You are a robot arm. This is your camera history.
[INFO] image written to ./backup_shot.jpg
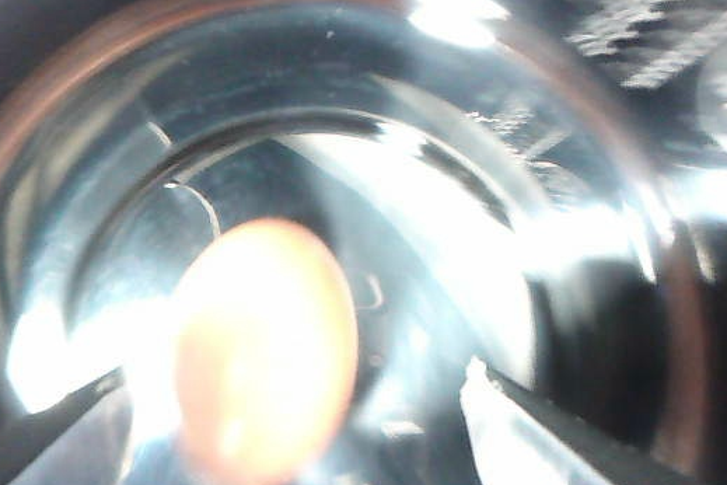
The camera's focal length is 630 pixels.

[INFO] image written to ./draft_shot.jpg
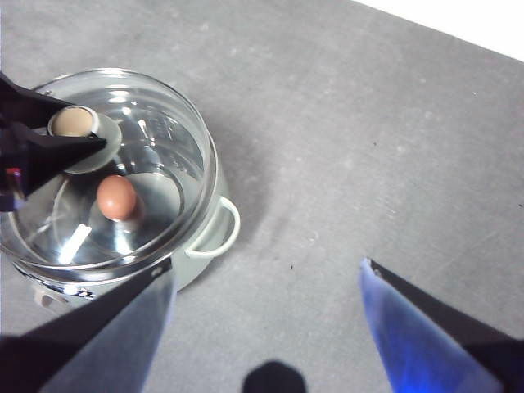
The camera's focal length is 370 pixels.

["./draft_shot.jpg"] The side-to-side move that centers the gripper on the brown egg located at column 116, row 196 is 175 mm left.
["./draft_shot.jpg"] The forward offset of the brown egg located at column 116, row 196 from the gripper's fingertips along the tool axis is 283 mm.
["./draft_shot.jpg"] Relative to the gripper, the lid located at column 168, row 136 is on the left.
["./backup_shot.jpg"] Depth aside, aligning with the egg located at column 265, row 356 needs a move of 7 mm left and 10 mm up.
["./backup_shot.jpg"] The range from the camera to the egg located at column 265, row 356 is 121 mm.
